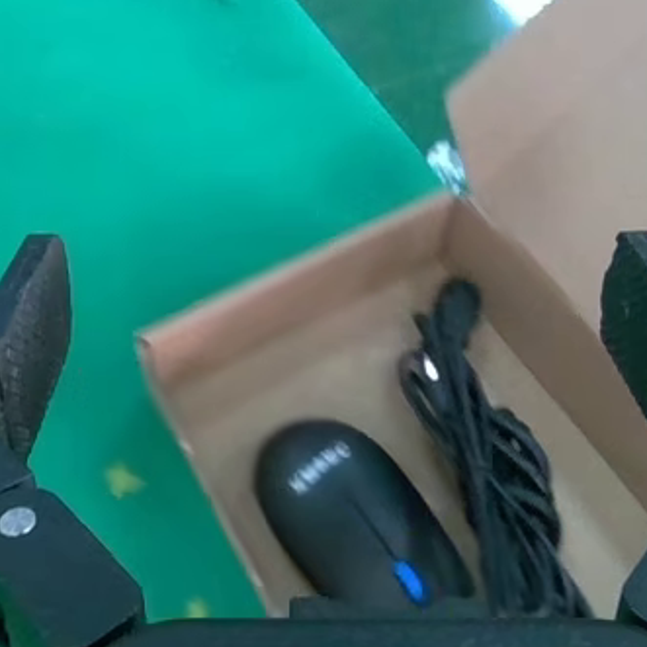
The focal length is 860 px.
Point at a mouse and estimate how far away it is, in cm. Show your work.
Position in the image: (370, 548)
Edge pixels: (297, 567), (412, 485)
Size in pixels = √((412 - 297)² + (567 - 485)²) = 141 px
Physical size ≈ 5.7 cm
Depth = focal length · physical size / size in pixels = 860 · 5.7 / 141 = 34.8 cm
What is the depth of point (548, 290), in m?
0.367
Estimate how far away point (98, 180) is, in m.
0.467
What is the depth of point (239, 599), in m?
0.347
